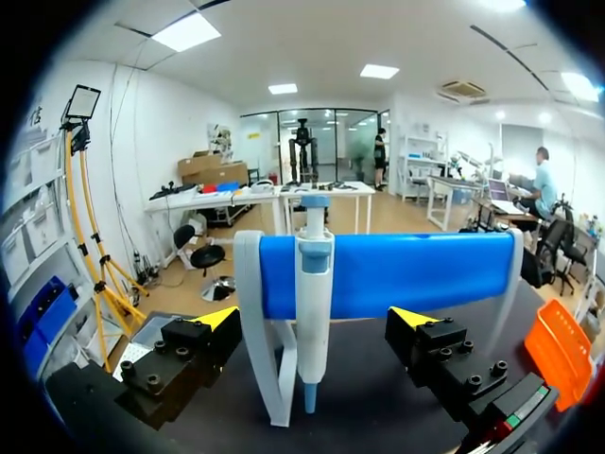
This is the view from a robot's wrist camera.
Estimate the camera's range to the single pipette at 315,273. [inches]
around 4.5 in
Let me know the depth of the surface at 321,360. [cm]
around 13.2 cm
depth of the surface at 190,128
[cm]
around 262.8 cm
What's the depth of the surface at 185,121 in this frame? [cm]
around 244.3 cm
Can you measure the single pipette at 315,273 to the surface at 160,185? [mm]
around 2967 mm
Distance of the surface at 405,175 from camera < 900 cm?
yes
